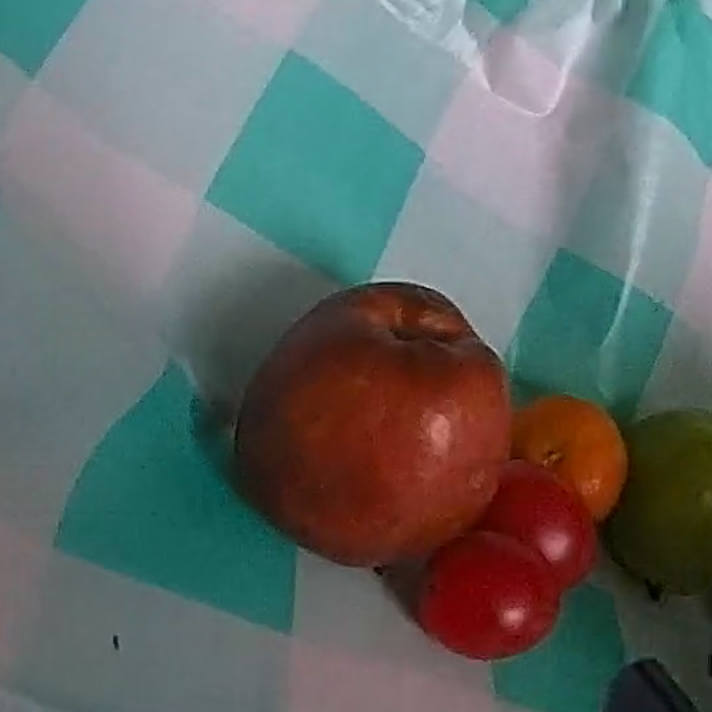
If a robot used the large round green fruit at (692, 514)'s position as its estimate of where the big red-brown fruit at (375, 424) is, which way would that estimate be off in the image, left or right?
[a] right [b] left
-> a
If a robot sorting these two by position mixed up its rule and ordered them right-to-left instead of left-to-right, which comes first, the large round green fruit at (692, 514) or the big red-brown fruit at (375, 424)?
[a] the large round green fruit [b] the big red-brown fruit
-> a
